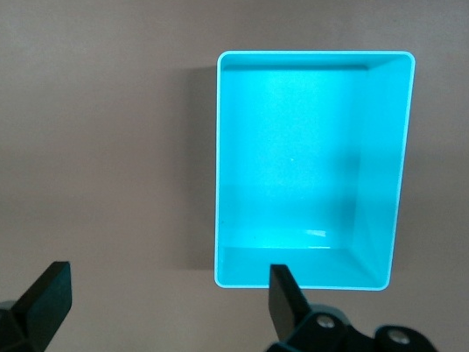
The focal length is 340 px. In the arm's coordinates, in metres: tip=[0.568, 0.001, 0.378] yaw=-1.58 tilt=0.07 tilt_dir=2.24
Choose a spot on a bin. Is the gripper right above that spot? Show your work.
Bin: at (381, 164)
Spot straight below the gripper: (197, 151)
Offset right in the image ≈ 0.236 m
Offset up in the image ≈ -0.007 m
Image right, in the arm's axes = (cos(yaw), sin(yaw)) = (cos(-1.58), sin(-1.58)) = (-0.009, -1.000)
Image up, in the arm's axes = (-sin(yaw), cos(yaw)) = (1.000, -0.009)
Move = offset right * image right + offset up * image up = 0.236 * (-0.009, -1.000) + (-0.007) * (1.000, -0.009) = (-0.009, -0.236) m
Goal = tip + move = (0.568, 0.001) + (-0.009, -0.236) = (0.559, -0.235) m
Distance to move = sqrt((-0.009)^2 + (-0.236)^2) = 0.236 m
Lined up (within 0.02 m)? 0.236 >= 0.02, so no
